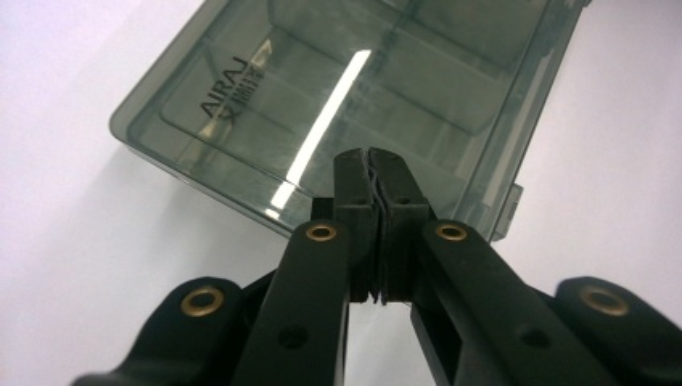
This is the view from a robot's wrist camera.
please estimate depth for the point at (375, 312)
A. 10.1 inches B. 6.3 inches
B. 6.3 inches
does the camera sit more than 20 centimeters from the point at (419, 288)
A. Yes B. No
B. No
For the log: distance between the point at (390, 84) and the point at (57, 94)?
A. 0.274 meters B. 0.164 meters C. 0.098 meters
B. 0.164 meters
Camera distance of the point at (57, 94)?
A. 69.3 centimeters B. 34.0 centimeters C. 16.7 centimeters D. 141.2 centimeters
C. 16.7 centimeters
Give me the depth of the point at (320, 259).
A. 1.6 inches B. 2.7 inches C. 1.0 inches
B. 2.7 inches
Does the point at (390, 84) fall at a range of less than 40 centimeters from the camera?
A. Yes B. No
A. Yes
